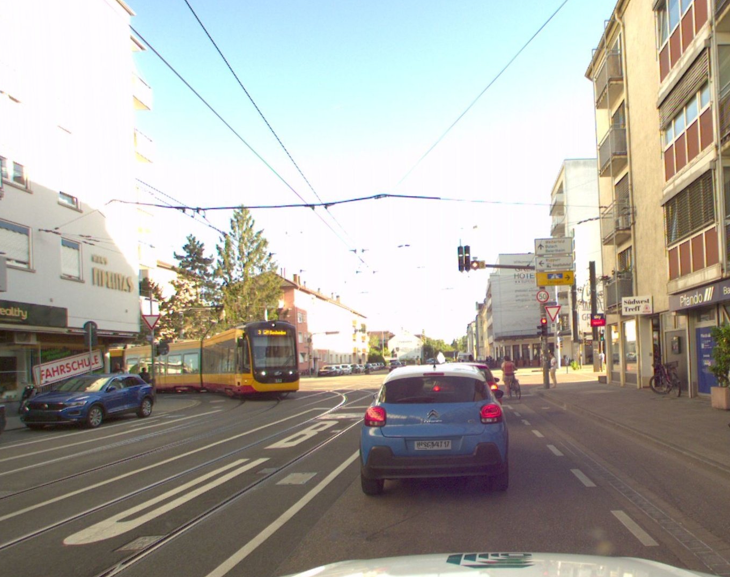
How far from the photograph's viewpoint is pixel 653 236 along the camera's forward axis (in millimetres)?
15844

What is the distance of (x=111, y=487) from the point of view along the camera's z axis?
741 cm

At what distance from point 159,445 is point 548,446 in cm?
777

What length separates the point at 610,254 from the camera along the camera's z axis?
2062 cm

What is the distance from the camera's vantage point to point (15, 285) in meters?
20.8

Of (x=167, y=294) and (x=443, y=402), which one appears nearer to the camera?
(x=443, y=402)

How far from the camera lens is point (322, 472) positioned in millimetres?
7307

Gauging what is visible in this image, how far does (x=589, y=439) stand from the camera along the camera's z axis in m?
8.55

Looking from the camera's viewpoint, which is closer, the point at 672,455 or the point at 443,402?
the point at 443,402

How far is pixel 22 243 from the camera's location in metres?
21.4

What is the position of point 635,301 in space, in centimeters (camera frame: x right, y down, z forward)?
(912, 33, 1612)

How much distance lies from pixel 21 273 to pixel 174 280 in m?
43.6

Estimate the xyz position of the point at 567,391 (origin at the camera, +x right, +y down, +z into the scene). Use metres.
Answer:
(7.64, 3.78, 18.21)

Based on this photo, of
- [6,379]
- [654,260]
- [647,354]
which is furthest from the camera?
[6,379]

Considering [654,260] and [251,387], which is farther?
[251,387]

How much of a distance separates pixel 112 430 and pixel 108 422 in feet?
9.04

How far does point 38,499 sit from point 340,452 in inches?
152

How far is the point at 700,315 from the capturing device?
12.9 meters

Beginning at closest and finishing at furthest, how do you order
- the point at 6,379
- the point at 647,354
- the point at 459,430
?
the point at 459,430 → the point at 647,354 → the point at 6,379

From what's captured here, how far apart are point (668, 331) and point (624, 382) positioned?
4849mm

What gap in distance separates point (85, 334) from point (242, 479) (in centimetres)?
1889

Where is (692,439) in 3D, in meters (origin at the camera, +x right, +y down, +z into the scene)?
(5.08, 2.29, 7.01)

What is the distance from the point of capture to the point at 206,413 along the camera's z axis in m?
18.6
